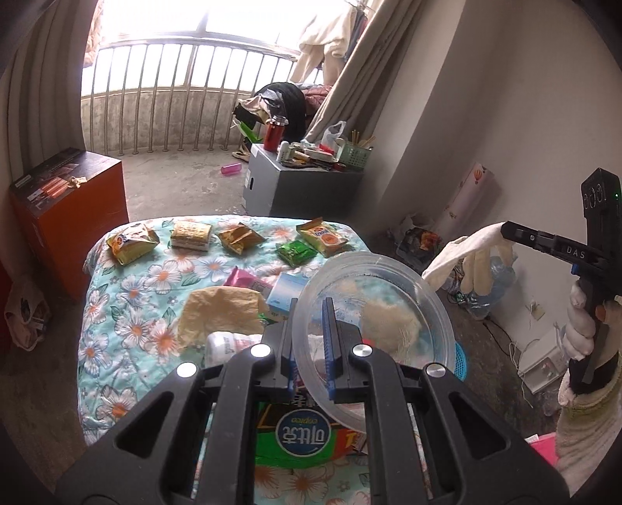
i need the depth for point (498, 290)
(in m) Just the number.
1.18
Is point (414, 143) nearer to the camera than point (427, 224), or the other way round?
point (414, 143)
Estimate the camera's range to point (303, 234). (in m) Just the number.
0.53
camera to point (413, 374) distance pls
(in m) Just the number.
0.07
